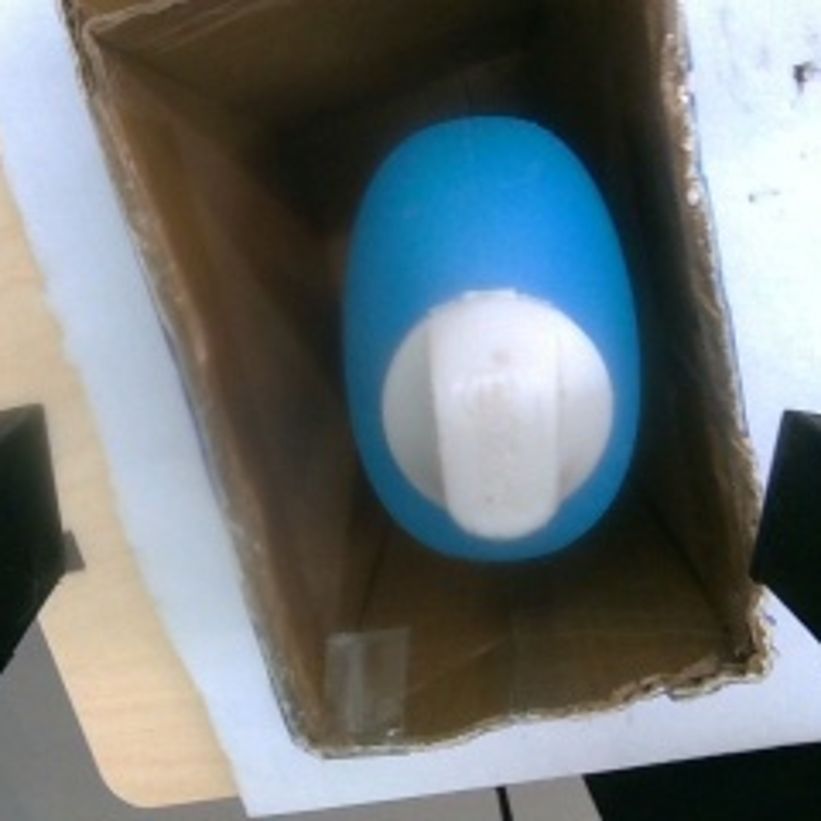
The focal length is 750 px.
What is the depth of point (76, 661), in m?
0.387
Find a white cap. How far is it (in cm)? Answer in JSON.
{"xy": [494, 388], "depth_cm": 10.1}
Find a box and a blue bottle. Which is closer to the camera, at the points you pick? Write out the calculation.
Box: at (258, 94), depth ≈ 20.5 cm
Blue bottle: at (490, 333), depth ≈ 10.3 cm
Compare the depths: 10.3 < 20.5
Closer to the camera: blue bottle
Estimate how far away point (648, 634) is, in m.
0.151
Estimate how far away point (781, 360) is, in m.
0.275
